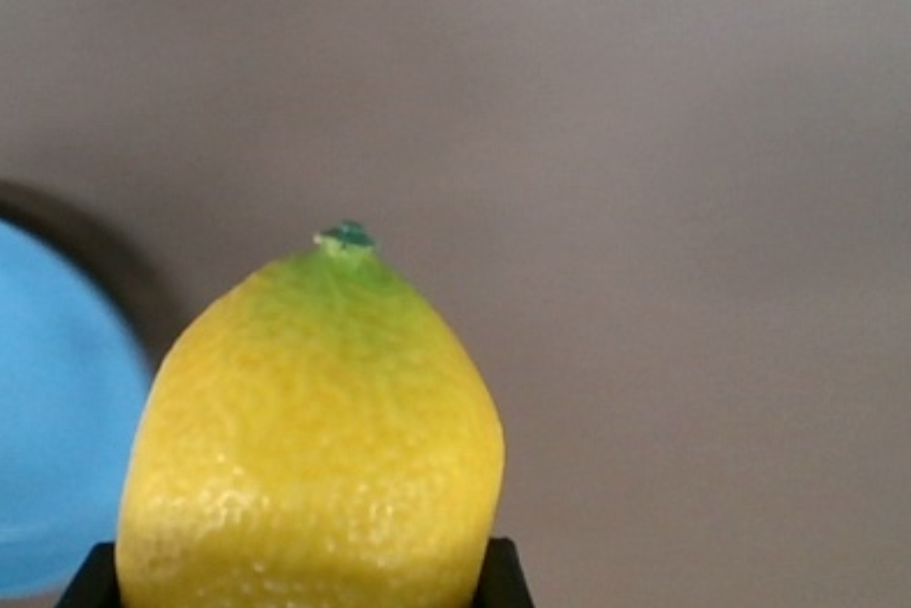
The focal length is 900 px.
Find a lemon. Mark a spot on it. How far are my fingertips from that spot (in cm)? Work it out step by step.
Where the fingertips would meet: at (303, 574), depth ≈ 16.4 cm
Lemon: at (314, 486), depth ≈ 12.6 cm
Forward = object depth − fingertip depth = 12.6 − 16.4 = -3.8 cm
Right of the fingertips ≈ 0.4 cm
Down from the fingertips ≈ -2.6 cm
Distance = √(forward² + right² + down²) = √((-3.8)² + 0.4² + (-2.6)²) = 4.6 cm
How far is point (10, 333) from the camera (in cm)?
37.7
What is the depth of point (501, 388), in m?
0.379
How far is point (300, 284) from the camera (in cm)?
14.7
